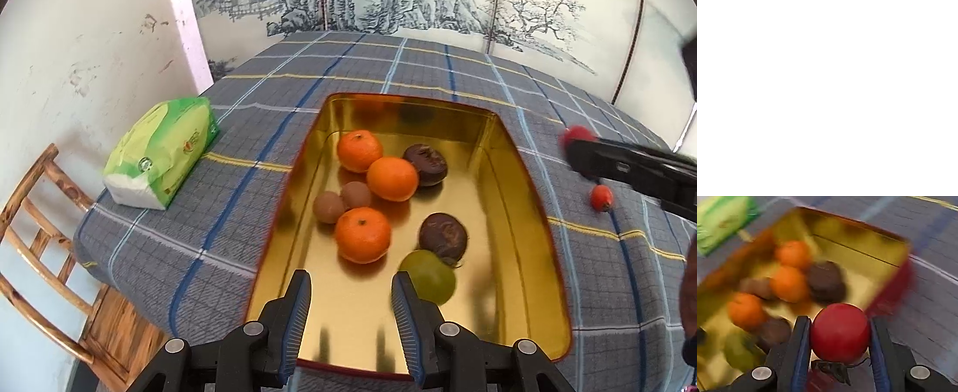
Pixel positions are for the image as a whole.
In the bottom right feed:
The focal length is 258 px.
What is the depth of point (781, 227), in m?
0.329
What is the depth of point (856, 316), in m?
0.110
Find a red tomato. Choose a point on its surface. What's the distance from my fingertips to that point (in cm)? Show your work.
Where the fingertips would meet: at (840, 329), depth ≈ 12.9 cm
Red tomato: at (839, 332), depth ≈ 10.4 cm
Forward = object depth - fingertip depth = 10.4 - 12.9 = -2.5 cm
Right of the fingertips ≈ -0.1 cm
Down from the fingertips ≈ -0.5 cm
Straight-line distance = sqrt(forward^2 + right^2 + down^2) = sqrt((-2.5)^2 + (-0.1)^2 + (-0.5)^2) = 2.6 cm
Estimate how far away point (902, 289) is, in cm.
23.5
